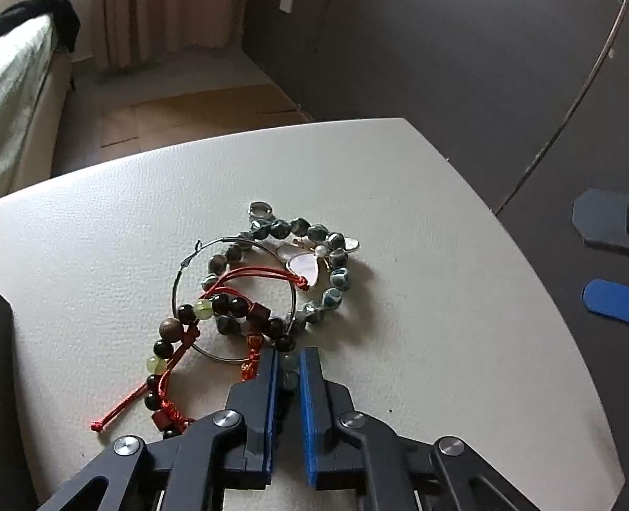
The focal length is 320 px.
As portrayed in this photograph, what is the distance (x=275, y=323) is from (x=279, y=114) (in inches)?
40.49

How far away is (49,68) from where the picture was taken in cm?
55.4

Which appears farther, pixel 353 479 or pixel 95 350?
pixel 95 350

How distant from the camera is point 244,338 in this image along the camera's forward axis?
12.4cm

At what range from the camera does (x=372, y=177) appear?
0.201m

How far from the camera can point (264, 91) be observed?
1.098 meters

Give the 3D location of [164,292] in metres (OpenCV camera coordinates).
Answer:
(-0.065, 0.016, 0.129)

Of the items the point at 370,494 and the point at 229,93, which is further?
the point at 229,93

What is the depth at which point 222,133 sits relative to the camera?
2.951ft

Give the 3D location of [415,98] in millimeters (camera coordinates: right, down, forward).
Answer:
(228, -346, 624)

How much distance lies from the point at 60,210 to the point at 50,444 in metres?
0.125

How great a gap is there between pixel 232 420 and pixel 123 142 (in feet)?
3.267

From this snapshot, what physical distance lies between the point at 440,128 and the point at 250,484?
682 millimetres

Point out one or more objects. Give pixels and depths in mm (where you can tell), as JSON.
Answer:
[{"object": "dark bead bracelet", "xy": [227, 305]}, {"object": "white table", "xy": [440, 328], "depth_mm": 148}, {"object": "grey-teal bead bracelet", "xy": [333, 299]}, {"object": "thin silver hoop", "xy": [179, 280]}, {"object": "pearly butterfly pendant", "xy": [301, 267], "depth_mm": 144}]

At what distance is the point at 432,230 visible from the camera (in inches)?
7.30

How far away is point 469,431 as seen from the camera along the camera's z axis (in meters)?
0.119

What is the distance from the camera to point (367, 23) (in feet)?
2.122

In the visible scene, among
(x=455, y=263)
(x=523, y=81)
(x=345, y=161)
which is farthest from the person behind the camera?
(x=523, y=81)
